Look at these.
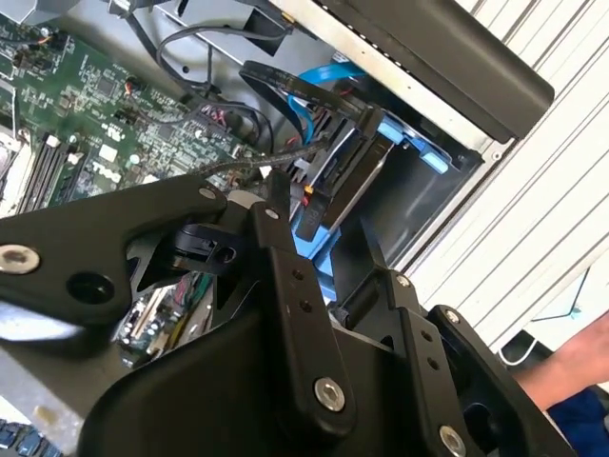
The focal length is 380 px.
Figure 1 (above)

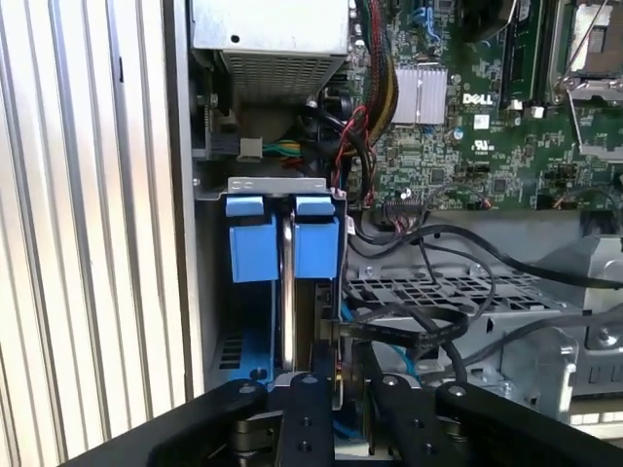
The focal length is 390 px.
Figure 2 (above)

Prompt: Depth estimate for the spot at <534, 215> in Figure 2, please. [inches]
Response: 14.0 inches

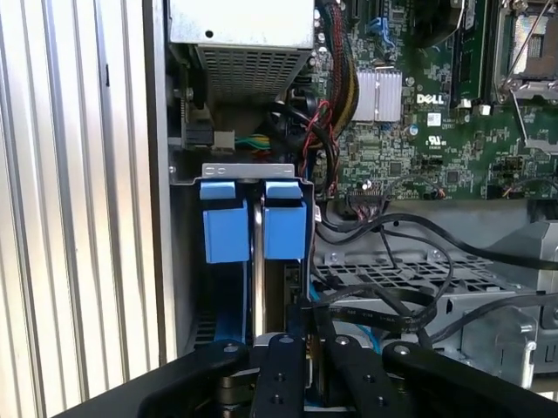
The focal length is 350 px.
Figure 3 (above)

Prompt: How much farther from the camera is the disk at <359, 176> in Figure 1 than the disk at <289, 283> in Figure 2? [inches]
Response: 1.3 inches

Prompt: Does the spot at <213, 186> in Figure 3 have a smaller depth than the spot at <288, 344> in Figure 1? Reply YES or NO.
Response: NO

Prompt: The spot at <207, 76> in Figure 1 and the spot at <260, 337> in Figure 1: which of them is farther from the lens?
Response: The spot at <207, 76> in Figure 1

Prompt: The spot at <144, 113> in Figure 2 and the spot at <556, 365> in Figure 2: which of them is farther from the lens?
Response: The spot at <144, 113> in Figure 2

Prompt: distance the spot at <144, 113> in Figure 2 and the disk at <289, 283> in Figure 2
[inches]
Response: 8.1 inches

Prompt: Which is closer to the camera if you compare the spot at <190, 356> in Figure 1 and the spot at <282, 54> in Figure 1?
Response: The spot at <190, 356> in Figure 1

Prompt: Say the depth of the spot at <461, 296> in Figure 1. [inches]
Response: 17.3 inches

